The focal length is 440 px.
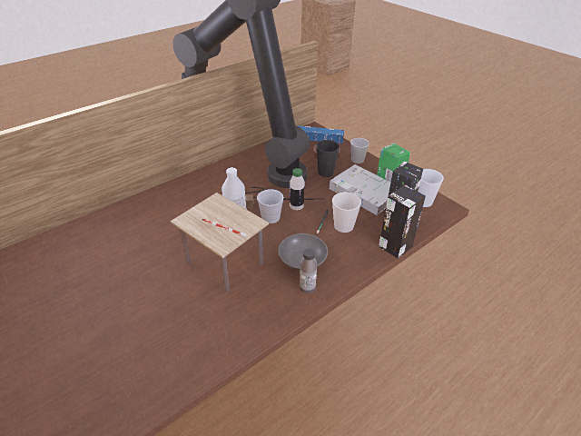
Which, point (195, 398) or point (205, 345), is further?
point (205, 345)

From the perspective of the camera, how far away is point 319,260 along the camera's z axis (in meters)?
1.293

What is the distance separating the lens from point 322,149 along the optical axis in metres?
1.618

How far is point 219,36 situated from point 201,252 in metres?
0.681

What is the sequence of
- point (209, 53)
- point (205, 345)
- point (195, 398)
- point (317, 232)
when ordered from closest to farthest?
point (195, 398), point (205, 345), point (317, 232), point (209, 53)

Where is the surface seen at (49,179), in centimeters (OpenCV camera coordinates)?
(-72.6, -11.6, 133.4)

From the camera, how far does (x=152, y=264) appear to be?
4.227 feet

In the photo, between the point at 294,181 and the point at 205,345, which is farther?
the point at 294,181

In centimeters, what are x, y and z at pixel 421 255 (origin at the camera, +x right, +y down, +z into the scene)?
(73.8, 21.2, 249.0)

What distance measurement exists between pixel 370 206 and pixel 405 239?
0.222 metres

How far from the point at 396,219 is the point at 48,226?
108.1 cm

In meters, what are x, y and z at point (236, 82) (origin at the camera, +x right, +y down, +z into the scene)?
(-0.194, -0.487, 1.589)

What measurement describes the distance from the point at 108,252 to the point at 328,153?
0.784 metres

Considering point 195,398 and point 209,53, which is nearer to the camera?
point 195,398

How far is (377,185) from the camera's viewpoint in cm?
152.7

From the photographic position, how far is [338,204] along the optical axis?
140.3 cm

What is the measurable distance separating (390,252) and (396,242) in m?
0.049

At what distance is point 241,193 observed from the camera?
4.354 feet

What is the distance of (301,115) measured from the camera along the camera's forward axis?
1.895 meters

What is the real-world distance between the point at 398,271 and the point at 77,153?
1.695m

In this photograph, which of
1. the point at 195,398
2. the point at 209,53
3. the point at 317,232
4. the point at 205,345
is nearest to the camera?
the point at 195,398

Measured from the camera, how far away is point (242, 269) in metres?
1.277

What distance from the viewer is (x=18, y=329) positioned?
1.117 m
